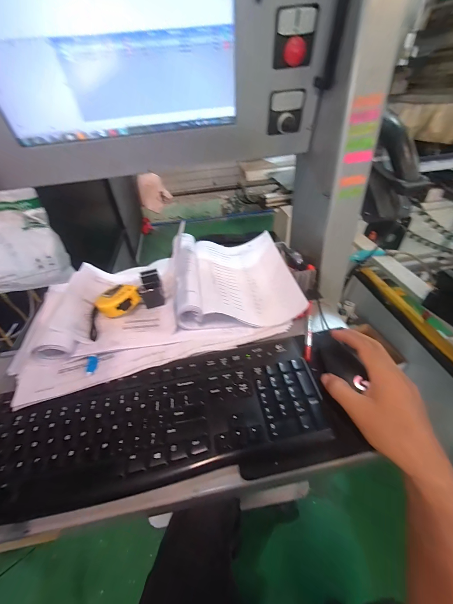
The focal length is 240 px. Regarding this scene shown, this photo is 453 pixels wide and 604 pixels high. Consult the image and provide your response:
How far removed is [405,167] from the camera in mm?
404

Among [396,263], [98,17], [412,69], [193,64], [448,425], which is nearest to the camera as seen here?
[98,17]

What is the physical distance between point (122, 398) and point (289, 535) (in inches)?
46.75

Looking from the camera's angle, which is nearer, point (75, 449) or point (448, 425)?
point (75, 449)

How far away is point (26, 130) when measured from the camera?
37.1 centimetres

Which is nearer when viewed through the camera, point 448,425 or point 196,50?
point 196,50

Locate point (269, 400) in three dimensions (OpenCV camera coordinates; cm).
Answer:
(5.5, 12.7, 31.6)

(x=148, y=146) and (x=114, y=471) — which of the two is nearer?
(x=114, y=471)

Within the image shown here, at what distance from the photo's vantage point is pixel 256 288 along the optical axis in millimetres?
499

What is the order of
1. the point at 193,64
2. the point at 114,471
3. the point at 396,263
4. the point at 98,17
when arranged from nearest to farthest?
the point at 114,471 → the point at 98,17 → the point at 193,64 → the point at 396,263

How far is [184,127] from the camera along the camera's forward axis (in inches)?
15.97

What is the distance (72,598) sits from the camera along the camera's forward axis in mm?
979

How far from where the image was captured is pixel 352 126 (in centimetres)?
36.4

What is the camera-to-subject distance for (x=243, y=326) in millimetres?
422

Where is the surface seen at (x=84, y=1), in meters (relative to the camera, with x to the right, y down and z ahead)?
(-0.171, -0.362, 0.295)

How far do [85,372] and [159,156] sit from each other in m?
0.372

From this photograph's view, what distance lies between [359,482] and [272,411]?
1.108 meters

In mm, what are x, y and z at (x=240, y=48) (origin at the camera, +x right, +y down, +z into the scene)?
(19, -357, 344)

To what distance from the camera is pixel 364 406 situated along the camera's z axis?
26.9cm

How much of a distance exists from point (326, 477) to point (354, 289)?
3.282 ft

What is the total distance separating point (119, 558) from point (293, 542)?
28.60 inches

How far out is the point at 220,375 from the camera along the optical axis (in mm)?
345
